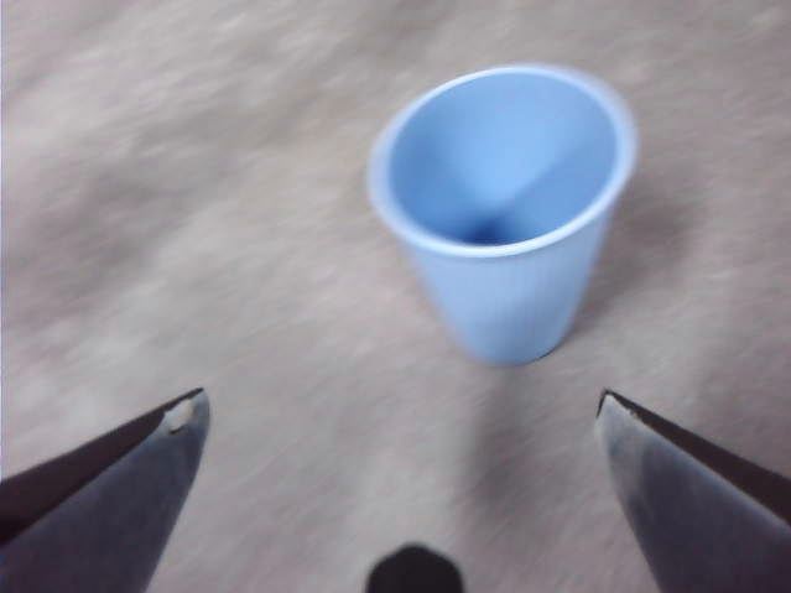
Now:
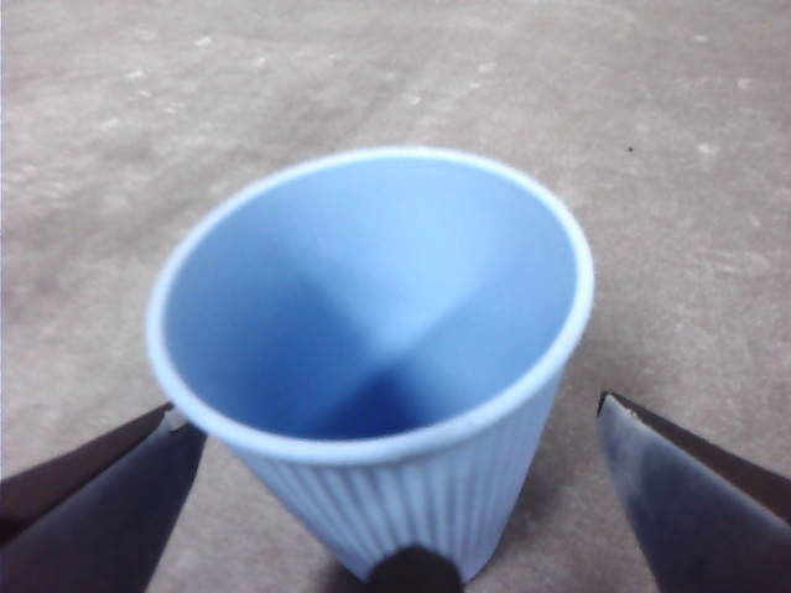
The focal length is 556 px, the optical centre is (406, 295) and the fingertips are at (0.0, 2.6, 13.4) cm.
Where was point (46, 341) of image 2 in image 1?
[235, 212]
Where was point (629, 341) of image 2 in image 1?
[670, 195]
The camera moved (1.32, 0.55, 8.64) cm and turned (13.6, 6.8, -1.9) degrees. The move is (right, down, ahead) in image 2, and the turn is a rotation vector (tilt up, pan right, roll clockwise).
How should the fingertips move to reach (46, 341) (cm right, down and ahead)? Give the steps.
In image 1: (235, 212)
Lens distortion: small
Corrected for the turn = (235, 212) rotated by (-13.6, -6.8, 1.9) degrees = (162, 337)
Disparity in x = 162 - 46 = 116 px
Pixels from centre = 162 - 406 = -244 px
Depth = (focal length * move right - pixels from centre * move ahead) / disparity = (556 * 1.32 - (-244) * 8.64) / 116 = (733.92 - (-2108.16)) / 116 = 2842.08 / 116 = 24.5 cm
Right of the camera: about -15.7 cm
Down from the camera: about 2.0 cm
Offset = (right, down, depth) - fingertips = (-15.7, 2.0, 24.5) - (0.0, 2.6, 13.4) = (-15.7, -0.6, 11.1) cm
Between the fingers? no
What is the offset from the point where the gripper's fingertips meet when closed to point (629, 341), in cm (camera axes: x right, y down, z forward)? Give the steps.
In image 1: (670, 195)
Lens distortion: small
Corrected for the turn = (670, 195) rotated by (-13.6, -6.8, 1.9) degrees = (591, 337)
Disparity in x = 591 - 629 = -38 px
Pixels from centre = 591 - 406 = 185 px
Depth = (focal length * move right - pixels from centre * move ahead) / disparity = (556 * 1.32 - 185 * 8.64) / (-38) = (733.92 - 1598.4) / (-38) = -864.48 / (-38) = 22.7 cm
Right of the camera = (x - centre x) * depth / focal length = (629 - 406) * 22.7 / 556 = 9.1 cm
Down from the camera = (y - centre y) * depth / focal length = (341 - 295) * 22.7 / 556 = 1.9 cm
Offset = (right, down, depth) - fingertips = (9.1, 1.9, 22.7) - (0.0, 2.6, 13.4) = (9.1, -0.7, 9.3) cm
Between the fingers? no
